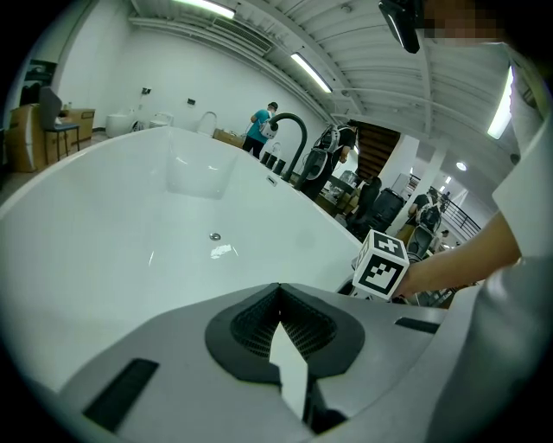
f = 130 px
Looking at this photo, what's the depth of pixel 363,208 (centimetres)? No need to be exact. 171
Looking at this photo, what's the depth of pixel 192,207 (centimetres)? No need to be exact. 82
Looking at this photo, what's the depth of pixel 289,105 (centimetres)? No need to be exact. 299
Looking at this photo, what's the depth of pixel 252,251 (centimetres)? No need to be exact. 67
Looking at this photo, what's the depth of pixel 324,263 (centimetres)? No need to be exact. 40
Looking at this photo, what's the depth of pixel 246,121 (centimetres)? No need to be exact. 279
